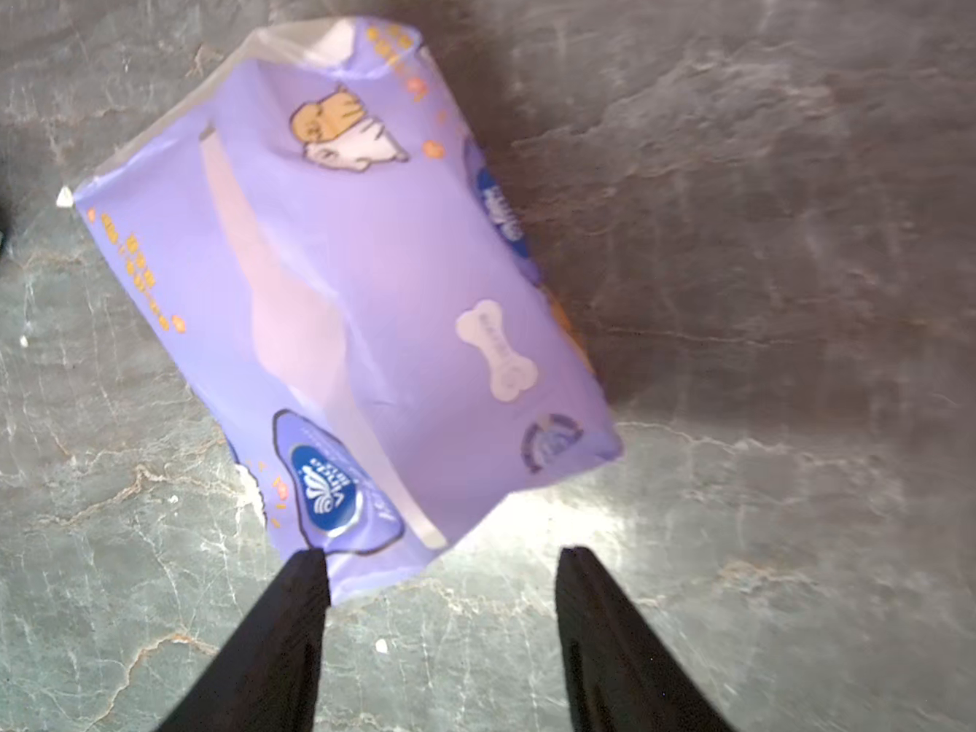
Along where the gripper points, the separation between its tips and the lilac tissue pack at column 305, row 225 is 4.9 centimetres.
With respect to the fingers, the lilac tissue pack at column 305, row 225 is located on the left.
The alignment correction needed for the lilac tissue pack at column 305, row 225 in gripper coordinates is 3.2 centimetres to the left and 5.1 centimetres up.
